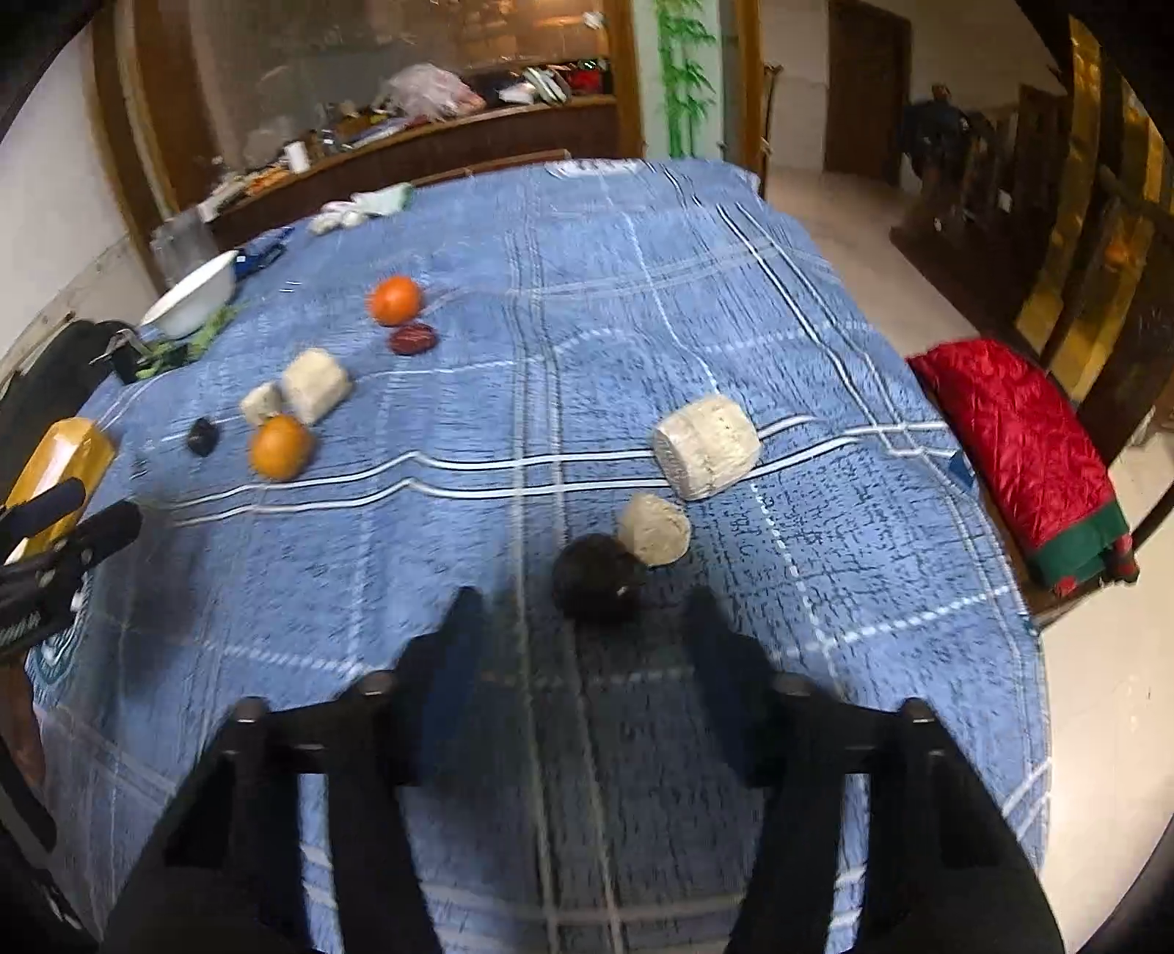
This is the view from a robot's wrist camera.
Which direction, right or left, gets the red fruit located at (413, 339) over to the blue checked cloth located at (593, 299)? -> right
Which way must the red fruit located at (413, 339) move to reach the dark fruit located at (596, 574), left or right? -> right
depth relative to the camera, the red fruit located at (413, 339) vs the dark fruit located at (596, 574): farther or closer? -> farther
